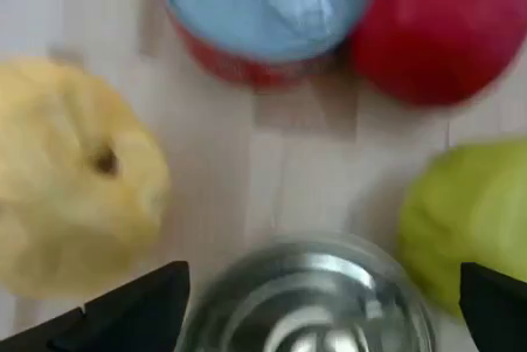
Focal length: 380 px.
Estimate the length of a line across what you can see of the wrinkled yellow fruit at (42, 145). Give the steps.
Real size ≈ 7.0 cm
Opposite edges: (42, 56), (42, 298)
Size in pixels = 298 − 56 = 242 px
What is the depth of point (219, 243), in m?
0.15
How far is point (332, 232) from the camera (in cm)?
16.1
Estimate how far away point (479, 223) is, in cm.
10.2
